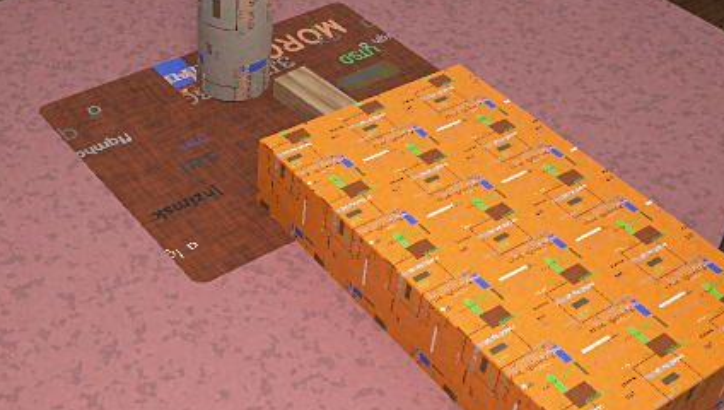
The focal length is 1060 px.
Please report the distance between the lens and the block at pixel 309,94. [cm]
=> 84.2
Please report the distance between the lens and the jar at pixel 234,16. [cm]
=> 79.4
Please report the distance between the lens and the spot at 521,330. [cm]
=> 62.3
